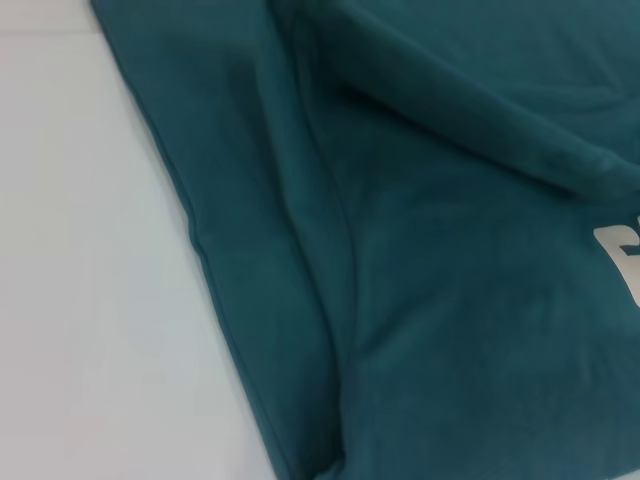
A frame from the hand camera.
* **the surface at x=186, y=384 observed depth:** 22.4 cm
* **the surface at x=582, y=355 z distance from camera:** 26.9 cm
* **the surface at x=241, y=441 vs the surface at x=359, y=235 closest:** The surface at x=241, y=441
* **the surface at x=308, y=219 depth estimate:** 26.5 cm
